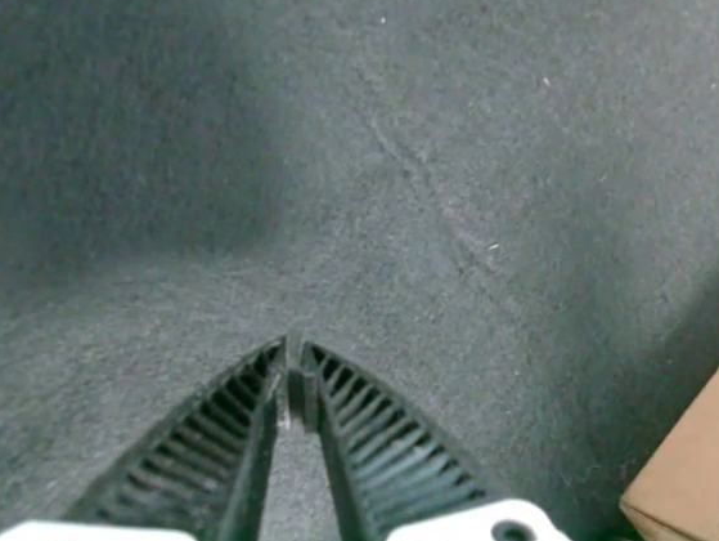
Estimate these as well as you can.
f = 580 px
Input: camera to the spot at pixel [396, 316] distance pls
Use cm.
Output: roughly 17 cm
Input: So how far away from us is the spot at pixel [522, 83] in this picture (cm)?
Output: roughly 18 cm
Input: Estimate how far from the lens the spot at pixel [383, 47] is. Use cm.
Output: roughly 17 cm
Input: For my depth test, please say which of the spot at pixel [494, 371] and the spot at pixel [394, 528] is the farther object.
Output: the spot at pixel [494, 371]
Input: Which of the spot at pixel [427, 443] and the spot at pixel [405, 116] is at the front, depth-wise?
Output: the spot at pixel [427, 443]
Input: Let me check the distance from the spot at pixel [522, 83] to the spot at pixel [494, 371]. Use cm.
Output: roughly 9 cm
